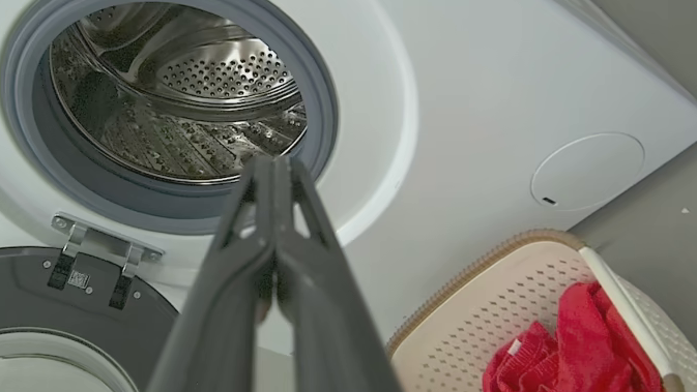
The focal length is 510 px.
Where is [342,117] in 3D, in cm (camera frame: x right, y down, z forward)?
(-0.8, -8.0, 52.3)

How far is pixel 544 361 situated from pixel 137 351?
0.437m

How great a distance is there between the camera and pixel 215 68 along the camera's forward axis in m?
0.881

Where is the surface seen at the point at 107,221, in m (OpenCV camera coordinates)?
(-0.299, 0.034, 0.606)

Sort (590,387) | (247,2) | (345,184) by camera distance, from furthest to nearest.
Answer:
(345,184)
(590,387)
(247,2)

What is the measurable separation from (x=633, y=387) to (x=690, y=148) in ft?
0.884

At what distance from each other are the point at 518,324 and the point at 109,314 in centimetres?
47.2

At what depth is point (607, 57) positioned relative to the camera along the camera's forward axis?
48.2cm

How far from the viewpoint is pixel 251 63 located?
88.3 cm

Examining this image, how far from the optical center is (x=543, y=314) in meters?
0.622

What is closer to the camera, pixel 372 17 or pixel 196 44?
pixel 372 17

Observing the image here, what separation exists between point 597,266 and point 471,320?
0.203m

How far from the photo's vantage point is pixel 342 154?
55.7 cm

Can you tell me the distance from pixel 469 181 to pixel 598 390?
0.721 feet

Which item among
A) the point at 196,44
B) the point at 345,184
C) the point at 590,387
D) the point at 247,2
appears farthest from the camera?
the point at 196,44

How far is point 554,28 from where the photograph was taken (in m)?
0.453

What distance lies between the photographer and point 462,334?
639 millimetres

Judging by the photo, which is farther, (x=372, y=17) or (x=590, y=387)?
(x=590, y=387)

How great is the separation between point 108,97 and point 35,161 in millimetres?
324

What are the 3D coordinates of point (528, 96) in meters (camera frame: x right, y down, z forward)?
(0.165, -0.094, 0.503)

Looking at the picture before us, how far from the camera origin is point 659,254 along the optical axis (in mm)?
598

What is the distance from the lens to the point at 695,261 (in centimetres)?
56.8

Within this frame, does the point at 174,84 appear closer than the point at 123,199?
No
